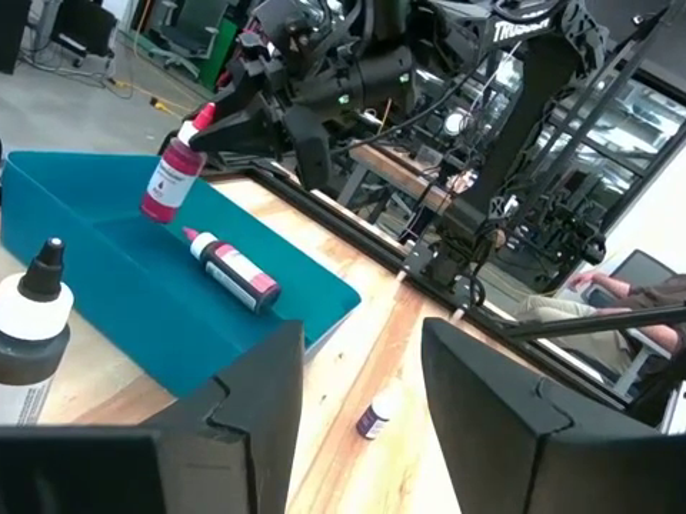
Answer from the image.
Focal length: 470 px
Query: Going sideways, which direction moves the gripper toward the black cap at x=40, y=283: right or left?
Result: Left.
Query: left or right: which way should the small bottle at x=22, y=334 move to be centred horizontally in the shot?
Result: Right.
